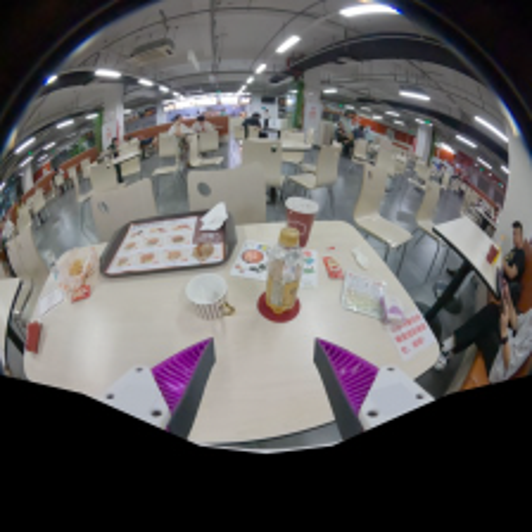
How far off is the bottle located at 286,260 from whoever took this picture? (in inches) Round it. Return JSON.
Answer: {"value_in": 13}
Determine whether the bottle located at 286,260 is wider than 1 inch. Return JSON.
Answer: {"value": true}
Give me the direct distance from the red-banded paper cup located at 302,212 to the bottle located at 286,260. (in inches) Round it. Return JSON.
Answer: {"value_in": 9}
